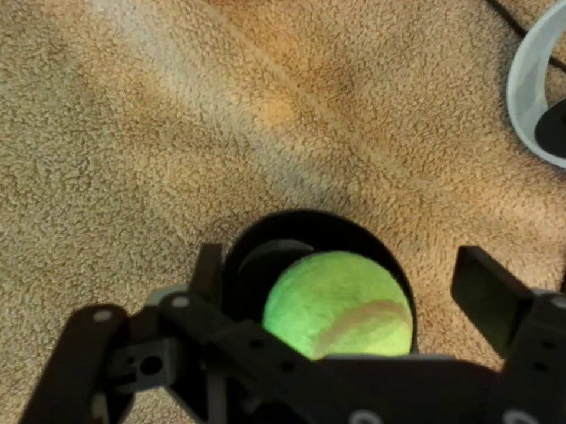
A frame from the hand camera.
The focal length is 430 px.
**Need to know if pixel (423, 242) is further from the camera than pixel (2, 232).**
Yes

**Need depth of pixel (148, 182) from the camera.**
0.211 m

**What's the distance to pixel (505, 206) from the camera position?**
0.251 m

